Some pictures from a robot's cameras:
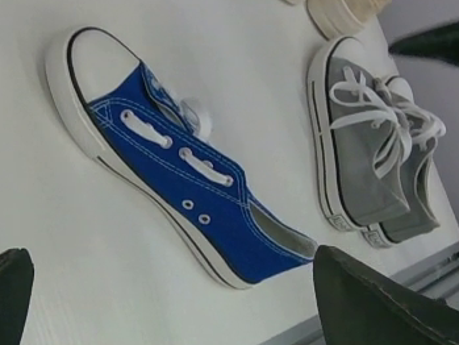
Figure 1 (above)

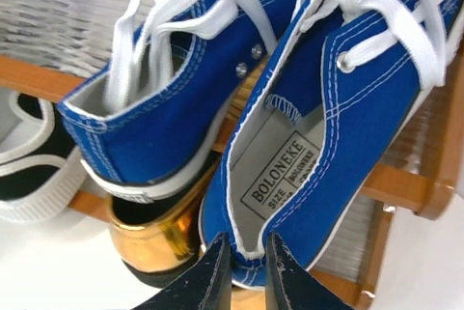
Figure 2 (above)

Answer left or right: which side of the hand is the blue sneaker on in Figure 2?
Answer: right
